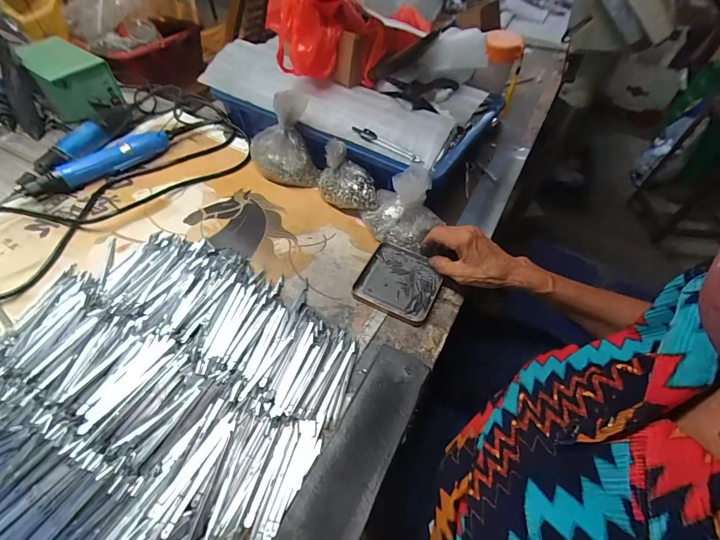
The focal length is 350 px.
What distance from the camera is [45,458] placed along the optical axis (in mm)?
276

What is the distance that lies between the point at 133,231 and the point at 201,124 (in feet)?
0.881

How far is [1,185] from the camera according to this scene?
558 mm

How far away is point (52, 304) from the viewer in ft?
1.317

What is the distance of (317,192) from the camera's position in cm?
55.3

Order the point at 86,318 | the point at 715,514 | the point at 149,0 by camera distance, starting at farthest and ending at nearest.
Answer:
the point at 149,0, the point at 86,318, the point at 715,514

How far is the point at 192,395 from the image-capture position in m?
0.321

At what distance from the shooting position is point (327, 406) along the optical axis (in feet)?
1.123

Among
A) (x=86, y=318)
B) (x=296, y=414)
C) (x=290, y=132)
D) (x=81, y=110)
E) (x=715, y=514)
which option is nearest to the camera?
(x=715, y=514)

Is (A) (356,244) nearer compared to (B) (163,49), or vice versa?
(A) (356,244)

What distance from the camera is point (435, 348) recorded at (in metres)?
0.390

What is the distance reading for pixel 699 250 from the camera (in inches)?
53.16

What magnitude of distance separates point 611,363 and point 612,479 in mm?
121

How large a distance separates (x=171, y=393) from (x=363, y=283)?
235mm

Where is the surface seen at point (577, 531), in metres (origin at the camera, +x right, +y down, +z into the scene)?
(0.126, 0.152, 0.202)

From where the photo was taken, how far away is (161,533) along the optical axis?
0.264 meters

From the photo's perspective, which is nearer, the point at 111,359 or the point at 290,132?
the point at 111,359

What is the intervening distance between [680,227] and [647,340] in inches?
59.44

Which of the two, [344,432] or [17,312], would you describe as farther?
[17,312]

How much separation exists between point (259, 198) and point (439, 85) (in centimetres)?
33.1

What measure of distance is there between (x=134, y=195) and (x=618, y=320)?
691mm

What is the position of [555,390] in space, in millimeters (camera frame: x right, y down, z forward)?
(174, 107, 309)

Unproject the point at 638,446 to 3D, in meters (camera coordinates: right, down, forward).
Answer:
(0.158, 0.100, 0.196)
